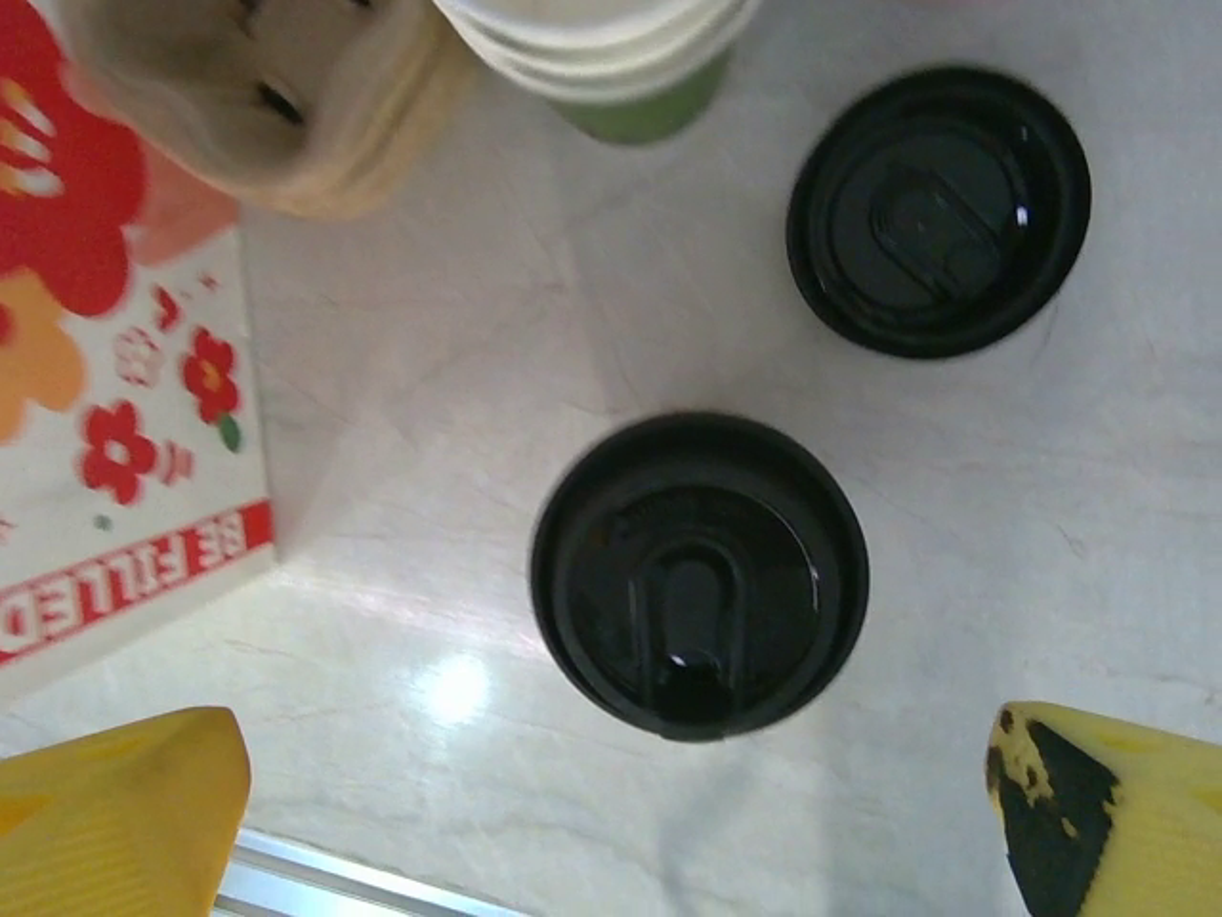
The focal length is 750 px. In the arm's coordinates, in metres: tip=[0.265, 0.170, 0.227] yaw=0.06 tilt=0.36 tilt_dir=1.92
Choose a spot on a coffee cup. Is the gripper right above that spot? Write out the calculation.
Coffee cup: at (699, 574)
Where the gripper would land: (652, 562)
Gap right in the picture: about 0.011 m
Gap up in the picture: about -0.003 m
Picture right, in the arm's axes = (cos(yaw), sin(yaw)) = (cos(0.06), sin(0.06)) = (0.998, 0.060)
Picture up, in the arm's axes = (-sin(yaw), cos(yaw)) = (-0.060, 0.998)
Move = gap right * picture right + gap up * picture up = 0.011 * (0.998, 0.060) + (-0.003) * (-0.060, 0.998) = (0.011, -0.002) m
Target = tip + move = (0.265, 0.170) + (0.011, -0.002) = (0.276, 0.168) m
Distance to move = sqrt(0.011^2 + (-0.002)^2) = 0.011 m
Lined up (within 0.02 m)? 0.011 < 0.02, so yes
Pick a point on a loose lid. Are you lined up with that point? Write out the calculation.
Loose lid: at (938, 211)
Where the gripper would land: (652, 562)
Gap right in the picture: about 0.092 m
Gap up in the picture: about 0.100 m
Picture right, in the arm's axes = (cos(yaw), sin(yaw)) = (cos(0.06), sin(0.06)) = (0.998, 0.060)
Picture up, in the arm's axes = (-sin(yaw), cos(yaw)) = (-0.060, 0.998)
Move = gap right * picture right + gap up * picture up = 0.092 * (0.998, 0.060) + 0.100 * (-0.060, 0.998) = (0.086, 0.105) m
Target = tip + move = (0.265, 0.170) + (0.086, 0.105) = (0.351, 0.275) m
Distance to move = sqrt(0.086^2 + 0.105^2) = 0.136 m
Lined up (within 0.02 m)? 0.136 >= 0.02, so no
